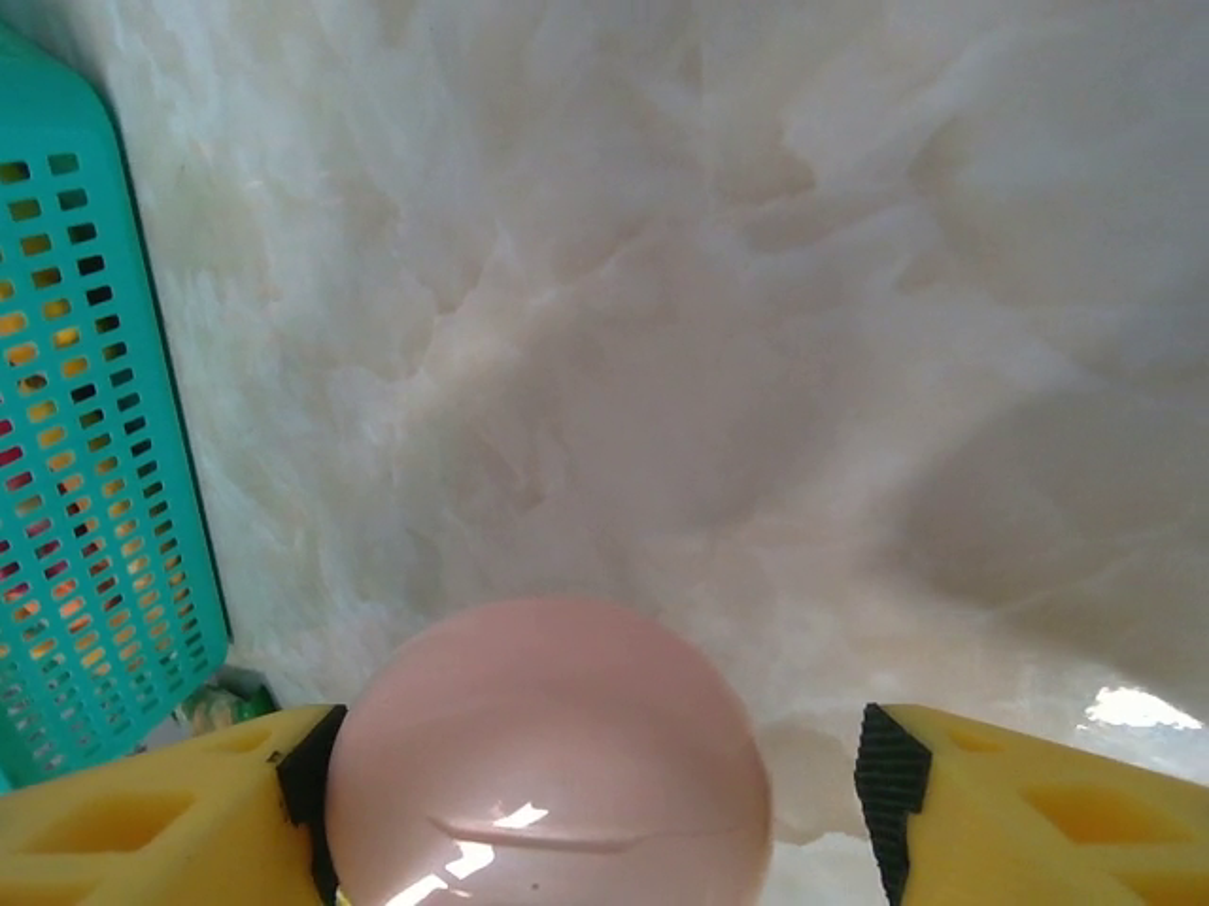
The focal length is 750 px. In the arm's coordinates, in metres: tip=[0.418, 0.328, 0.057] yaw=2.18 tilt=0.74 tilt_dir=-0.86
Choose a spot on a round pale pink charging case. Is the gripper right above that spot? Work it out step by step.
Round pale pink charging case: pixel (548, 755)
Going straight down, the gripper lands at: (609, 741)
Gap right in the picture ≈ 0.001 m
Gap up in the picture ≈ 0.009 m
Picture right, in the arm's axes = (cos(yaw), sin(yaw)) = (cos(2.18), sin(2.18)) = (-0.572, 0.820)
Picture up, in the arm's axes = (-sin(yaw), cos(yaw)) = (-0.820, -0.572)
Move = gap right × picture right + gap up × picture up = 0.001 × (-0.572, 0.820) + 0.009 × (-0.820, -0.572) = (-0.008, -0.004) m
Target = tip + move = (0.418, 0.328) + (-0.008, -0.004) = (0.410, 0.324) m
Distance to move = √((-0.008)² + (-0.004)²) = 0.009 m
Lined up (within 0.02 m)? 0.009 < 0.02, so yes
